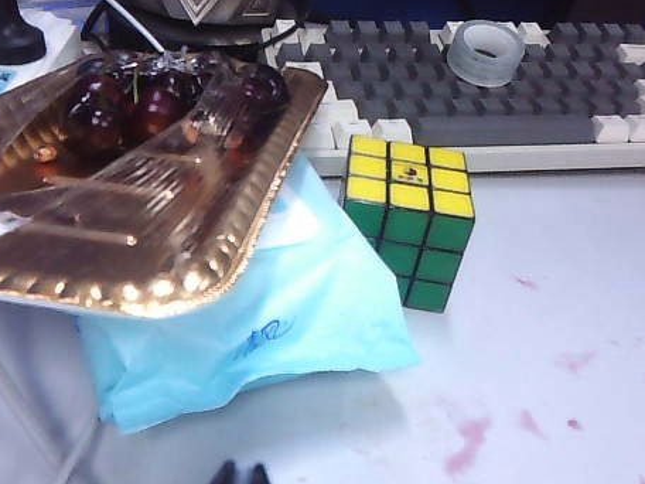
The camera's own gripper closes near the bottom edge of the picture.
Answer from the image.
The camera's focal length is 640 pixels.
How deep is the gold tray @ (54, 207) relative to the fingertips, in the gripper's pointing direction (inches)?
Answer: It's 4.0 inches.
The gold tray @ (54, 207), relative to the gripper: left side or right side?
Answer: I'd say left.
